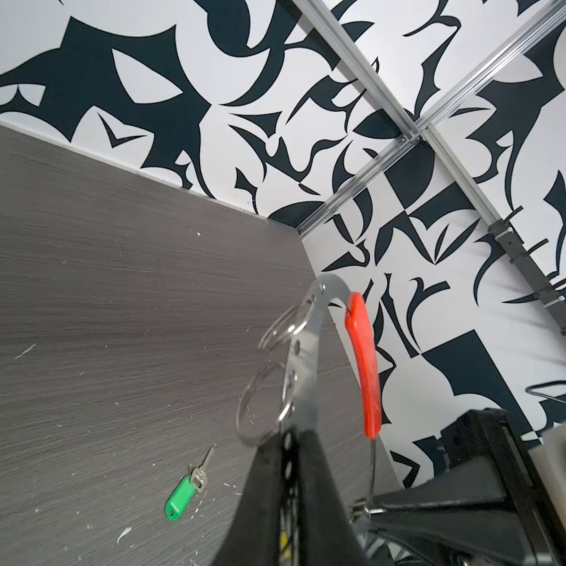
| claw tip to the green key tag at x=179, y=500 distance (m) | 0.383 |
